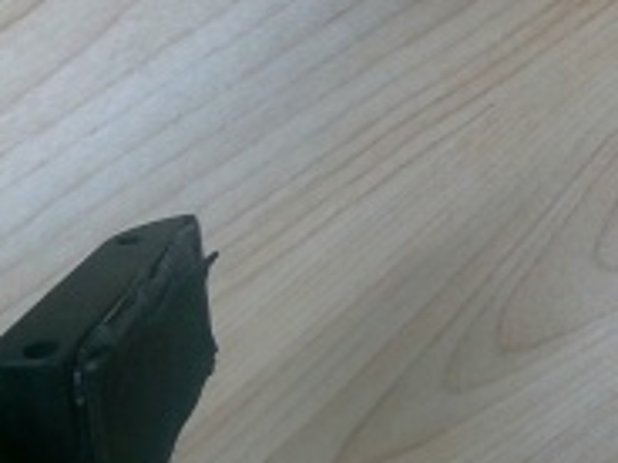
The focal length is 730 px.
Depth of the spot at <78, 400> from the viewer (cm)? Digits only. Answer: 7.4
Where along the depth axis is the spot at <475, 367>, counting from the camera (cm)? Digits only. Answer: 16.1
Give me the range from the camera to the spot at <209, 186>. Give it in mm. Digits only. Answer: 172
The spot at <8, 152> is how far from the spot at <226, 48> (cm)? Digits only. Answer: 5.4
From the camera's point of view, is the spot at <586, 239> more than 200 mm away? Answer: Nope
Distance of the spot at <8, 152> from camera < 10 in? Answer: Yep
